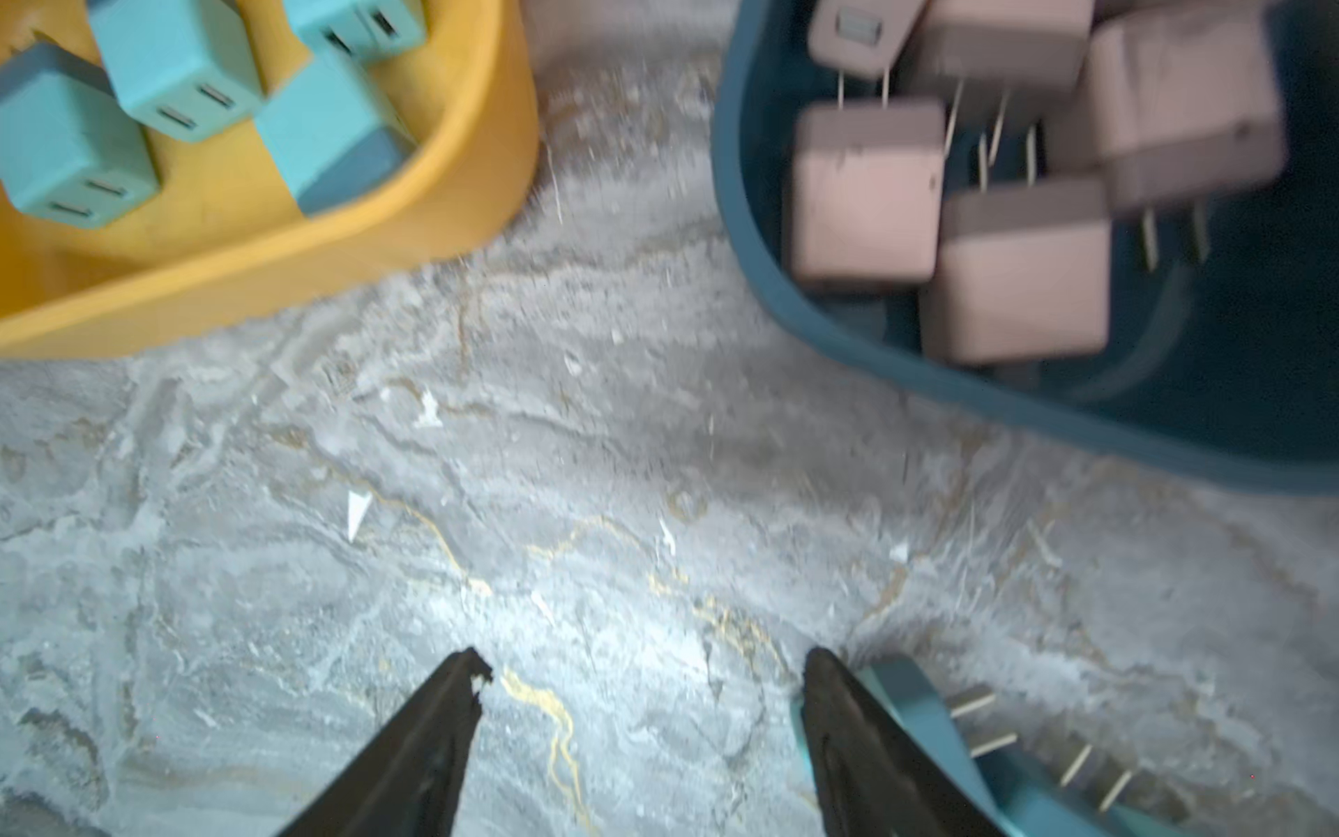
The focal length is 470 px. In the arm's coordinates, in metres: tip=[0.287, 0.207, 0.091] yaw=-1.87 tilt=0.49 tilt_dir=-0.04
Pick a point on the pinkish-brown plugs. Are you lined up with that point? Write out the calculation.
Pinkish-brown plugs: at (863, 190)
Where the gripper would land: (679, 564)
Gap right in the image ≈ 0.054 m
Gap up in the image ≈ 0.112 m
Image right, in the arm's axes = (cos(yaw), sin(yaw)) = (cos(-1.87), sin(-1.87)) = (-0.295, -0.956)
Image up, in the arm's axes = (-sin(yaw), cos(yaw)) = (0.956, -0.295)
Move = gap right × image right + gap up × image up = 0.054 × (-0.295, -0.956) + 0.112 × (0.956, -0.295) = (0.091, -0.085) m
Goal = tip + move = (0.287, 0.207) + (0.091, -0.085) = (0.378, 0.122) m
Distance to move = √(0.091² + (-0.085)²) = 0.125 m
Lined up (within 0.02 m)? 0.125 ≥ 0.02, so no
